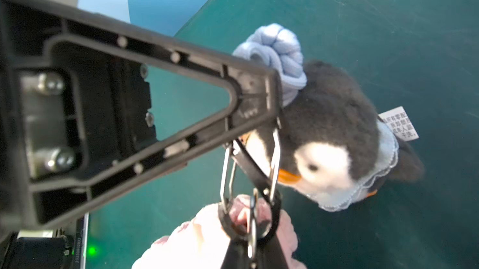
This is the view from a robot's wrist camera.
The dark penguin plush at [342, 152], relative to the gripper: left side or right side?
Right, that's it.

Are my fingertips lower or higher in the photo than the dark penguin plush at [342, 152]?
The fingertips are lower in the photo.

